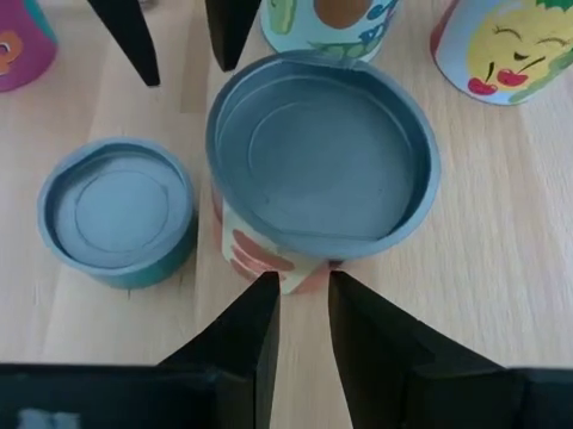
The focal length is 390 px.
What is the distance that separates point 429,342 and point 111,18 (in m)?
0.096

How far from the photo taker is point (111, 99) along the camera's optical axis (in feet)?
0.715

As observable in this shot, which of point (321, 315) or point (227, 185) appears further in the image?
point (321, 315)

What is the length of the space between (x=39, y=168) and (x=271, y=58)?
151 mm

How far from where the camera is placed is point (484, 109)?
19.6 cm

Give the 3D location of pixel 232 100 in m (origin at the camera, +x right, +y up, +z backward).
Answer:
(-0.015, 0.032, -0.108)

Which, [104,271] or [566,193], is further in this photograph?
[566,193]

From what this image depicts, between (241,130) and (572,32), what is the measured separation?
141 mm

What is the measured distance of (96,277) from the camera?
0.155 meters

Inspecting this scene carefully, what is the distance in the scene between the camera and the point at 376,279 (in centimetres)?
15.4

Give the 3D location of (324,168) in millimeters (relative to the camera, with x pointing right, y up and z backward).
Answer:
(11, 13, -113)

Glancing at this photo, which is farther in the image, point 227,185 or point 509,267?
point 509,267

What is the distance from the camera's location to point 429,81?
19.8 cm

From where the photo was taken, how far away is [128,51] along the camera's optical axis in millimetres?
97

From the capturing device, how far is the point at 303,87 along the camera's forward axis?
12.1cm

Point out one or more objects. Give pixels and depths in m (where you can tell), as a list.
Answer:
- vegetable can [328, 18]
- fruit can [512, 48]: 0.169 m
- smaller teal can [119, 215]: 0.168 m
- wide can labelled diced tomato [322, 155]: 0.115 m

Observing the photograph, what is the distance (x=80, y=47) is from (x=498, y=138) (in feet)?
0.785

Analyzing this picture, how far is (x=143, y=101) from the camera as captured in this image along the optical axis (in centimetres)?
22.0
